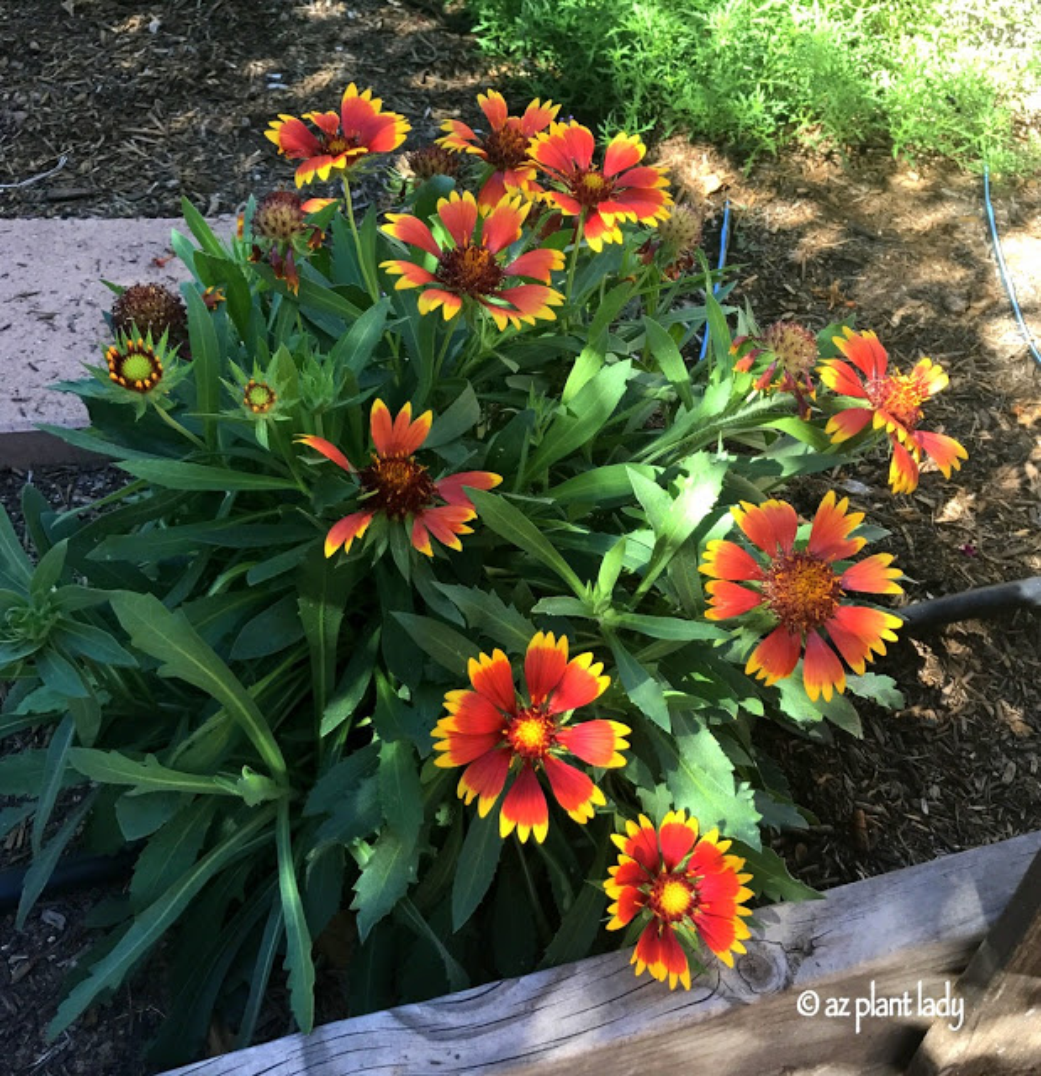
Looking at this picture, how long is the dried seed head at (152,313)? Reply in plain English.
Answer: My estimate is 3.4 cm.
how wide would u say the yellow flower center at (801,590) is
Reply in plain English.
Answer: 2.9 cm wide.
Which would the camera see as farther away: the dried seed head at (152,313) or the red and yellow flower at (803,592)? Reply in plain English.
Answer: The dried seed head is more distant.
Who is nearer to the camera, the yellow flower center at (801,590) or the flower stem at (359,244)? Reply in plain English.
Answer: Closer: the yellow flower center
How far away does the green leaf at (295,930) sit from the point where this was shot? Reply in plain English.
Answer: Estimated at 64.5 cm.
Give me the width of the red and yellow flower at (803,592), please. Reply in plain English.
Answer: Approximately 7.6 cm.
